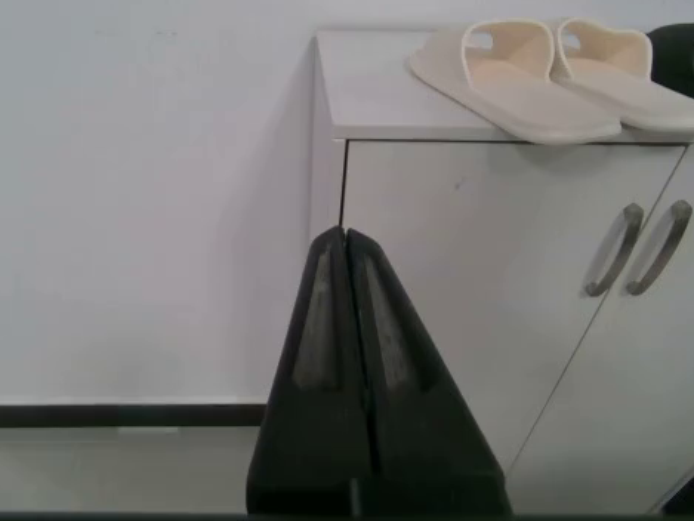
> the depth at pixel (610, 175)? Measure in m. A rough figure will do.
about 0.28m
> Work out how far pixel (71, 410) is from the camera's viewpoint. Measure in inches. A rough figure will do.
about 27in
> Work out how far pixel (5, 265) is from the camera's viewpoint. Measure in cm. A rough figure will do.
about 52cm
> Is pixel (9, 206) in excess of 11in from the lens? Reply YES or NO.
YES
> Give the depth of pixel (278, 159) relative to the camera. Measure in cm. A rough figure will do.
about 47cm
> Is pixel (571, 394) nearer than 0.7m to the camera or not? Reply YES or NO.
YES
